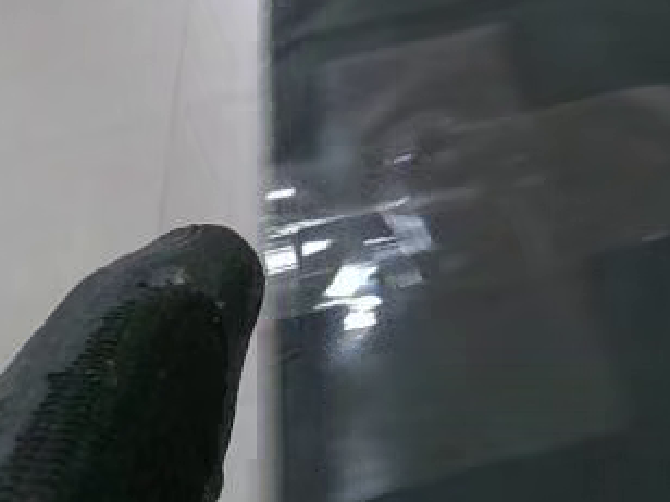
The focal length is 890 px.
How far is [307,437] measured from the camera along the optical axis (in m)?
0.206

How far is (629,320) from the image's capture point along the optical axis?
0.661 ft

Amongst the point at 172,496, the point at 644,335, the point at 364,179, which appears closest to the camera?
the point at 172,496

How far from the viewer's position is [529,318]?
0.211 metres

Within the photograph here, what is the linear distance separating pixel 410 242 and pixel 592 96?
2.89 inches

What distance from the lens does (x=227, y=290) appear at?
94 mm

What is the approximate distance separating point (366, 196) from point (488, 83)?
0.189 ft

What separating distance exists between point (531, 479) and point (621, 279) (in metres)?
0.056

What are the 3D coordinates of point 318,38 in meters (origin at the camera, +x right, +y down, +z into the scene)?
(-0.006, -0.076, 0.318)

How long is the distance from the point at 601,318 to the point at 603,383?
18 mm

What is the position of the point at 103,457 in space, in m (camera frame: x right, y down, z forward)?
(-0.017, 0.015, 0.070)

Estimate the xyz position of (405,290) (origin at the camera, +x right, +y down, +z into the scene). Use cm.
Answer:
(1.8, 1.0, 23.0)

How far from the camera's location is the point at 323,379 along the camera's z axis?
0.216 metres

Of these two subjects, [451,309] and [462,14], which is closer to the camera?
[451,309]

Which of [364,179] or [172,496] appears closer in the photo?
[172,496]

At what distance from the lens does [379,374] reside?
21.3 cm

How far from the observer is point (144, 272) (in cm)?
8.8

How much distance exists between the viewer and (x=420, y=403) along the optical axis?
205 mm

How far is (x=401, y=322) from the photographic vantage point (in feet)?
0.732

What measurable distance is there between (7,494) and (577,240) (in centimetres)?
17.8

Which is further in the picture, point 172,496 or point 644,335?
point 644,335

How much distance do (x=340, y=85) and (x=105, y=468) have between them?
0.780 feet

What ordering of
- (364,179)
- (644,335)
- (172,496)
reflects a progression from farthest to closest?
(364,179), (644,335), (172,496)
